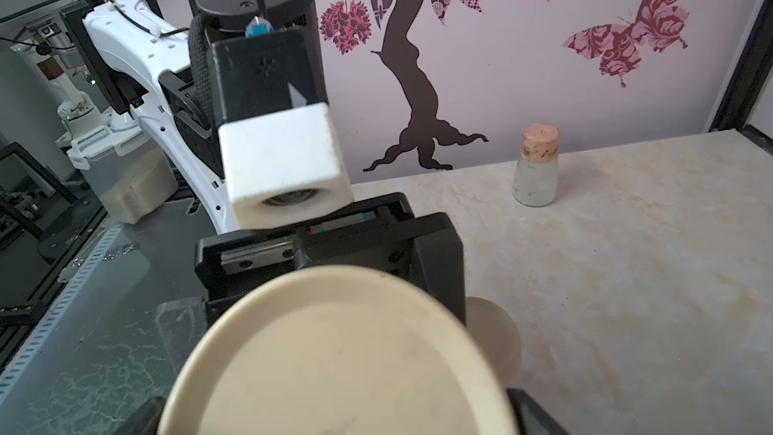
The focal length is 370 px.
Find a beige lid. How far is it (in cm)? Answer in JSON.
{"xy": [339, 429], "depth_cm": 7.7}
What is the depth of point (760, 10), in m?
0.550
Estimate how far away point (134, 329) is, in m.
0.600
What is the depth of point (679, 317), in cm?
42.7
